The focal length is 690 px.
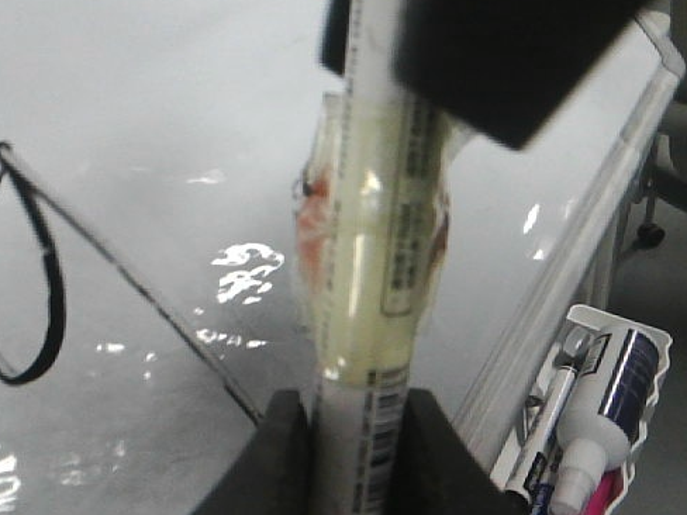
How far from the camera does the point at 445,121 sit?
98 millimetres

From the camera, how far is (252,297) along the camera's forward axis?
21.0 centimetres

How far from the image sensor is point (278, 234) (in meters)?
0.22

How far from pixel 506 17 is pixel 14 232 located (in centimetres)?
14.0

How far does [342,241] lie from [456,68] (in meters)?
0.03

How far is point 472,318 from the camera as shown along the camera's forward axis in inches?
10.59

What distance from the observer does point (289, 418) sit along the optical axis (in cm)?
10.0

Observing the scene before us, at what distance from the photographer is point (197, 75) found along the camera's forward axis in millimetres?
228

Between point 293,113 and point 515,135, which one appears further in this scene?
point 293,113

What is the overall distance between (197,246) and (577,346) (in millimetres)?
349

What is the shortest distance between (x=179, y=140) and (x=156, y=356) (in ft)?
0.23

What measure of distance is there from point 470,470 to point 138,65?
0.17 meters

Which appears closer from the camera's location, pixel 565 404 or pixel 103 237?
pixel 103 237

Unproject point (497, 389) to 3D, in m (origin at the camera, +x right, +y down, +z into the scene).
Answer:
(0.057, 0.049, 0.259)

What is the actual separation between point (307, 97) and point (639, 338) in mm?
299

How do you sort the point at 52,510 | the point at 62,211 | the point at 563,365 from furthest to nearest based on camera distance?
the point at 563,365 > the point at 62,211 > the point at 52,510

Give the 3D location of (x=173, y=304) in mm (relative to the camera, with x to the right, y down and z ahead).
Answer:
(-47, 13, 193)

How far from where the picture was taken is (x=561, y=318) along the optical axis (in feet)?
0.97

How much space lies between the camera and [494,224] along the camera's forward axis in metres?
0.30

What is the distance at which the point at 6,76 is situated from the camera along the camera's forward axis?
0.19 m

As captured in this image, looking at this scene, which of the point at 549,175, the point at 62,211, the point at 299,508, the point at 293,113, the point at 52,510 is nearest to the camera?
the point at 299,508

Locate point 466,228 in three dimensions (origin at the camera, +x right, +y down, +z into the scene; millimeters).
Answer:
(51, -12, 288)

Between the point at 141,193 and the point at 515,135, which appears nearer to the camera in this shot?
the point at 515,135
